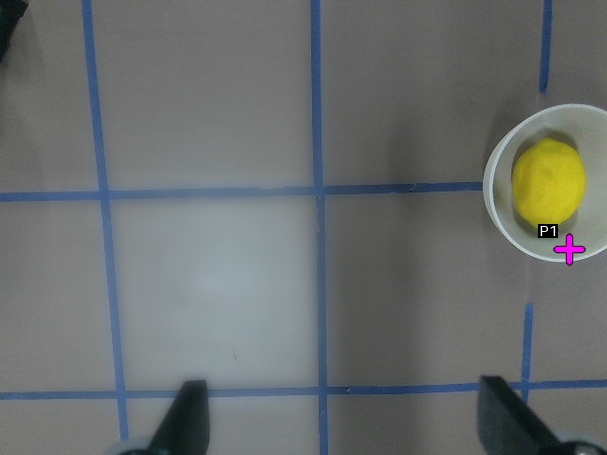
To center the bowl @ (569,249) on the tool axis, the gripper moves 254 mm right and 5 mm up.
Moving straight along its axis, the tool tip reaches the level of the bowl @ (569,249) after 293 mm.
